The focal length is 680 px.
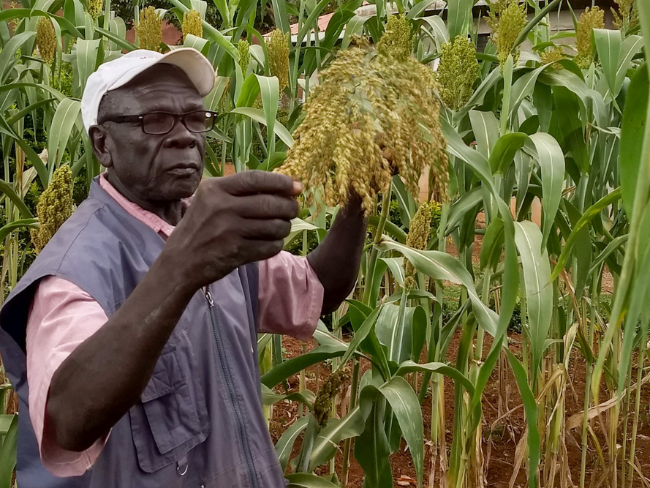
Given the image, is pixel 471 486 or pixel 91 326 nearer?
pixel 91 326

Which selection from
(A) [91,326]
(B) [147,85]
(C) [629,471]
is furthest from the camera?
(C) [629,471]

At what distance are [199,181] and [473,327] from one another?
85 cm

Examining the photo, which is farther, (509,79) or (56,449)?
(509,79)

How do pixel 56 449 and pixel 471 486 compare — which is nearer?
pixel 56 449

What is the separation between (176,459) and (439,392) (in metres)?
0.94

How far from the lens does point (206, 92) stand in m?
1.24

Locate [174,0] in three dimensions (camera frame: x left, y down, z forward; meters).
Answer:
(0.50, -0.81, 2.28)

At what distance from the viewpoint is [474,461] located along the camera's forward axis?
182 centimetres

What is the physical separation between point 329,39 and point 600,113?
0.90 metres

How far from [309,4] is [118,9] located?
30.6ft

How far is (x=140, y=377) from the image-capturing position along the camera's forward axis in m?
0.80

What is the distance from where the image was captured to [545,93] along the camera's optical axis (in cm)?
177

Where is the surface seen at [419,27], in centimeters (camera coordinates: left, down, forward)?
(-29, -66, 210)

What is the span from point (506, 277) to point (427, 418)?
2079mm

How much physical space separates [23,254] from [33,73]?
2.19 feet

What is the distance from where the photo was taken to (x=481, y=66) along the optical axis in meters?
2.09

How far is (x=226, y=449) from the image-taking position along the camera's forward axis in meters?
1.13

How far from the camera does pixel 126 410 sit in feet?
2.73

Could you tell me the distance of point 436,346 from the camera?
5.82 ft

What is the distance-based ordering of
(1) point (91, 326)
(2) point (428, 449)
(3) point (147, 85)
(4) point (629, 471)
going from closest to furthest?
(1) point (91, 326)
(3) point (147, 85)
(4) point (629, 471)
(2) point (428, 449)

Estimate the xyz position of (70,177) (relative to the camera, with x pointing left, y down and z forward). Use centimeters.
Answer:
(48, -13, 128)

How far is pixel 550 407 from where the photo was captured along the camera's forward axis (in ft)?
7.47
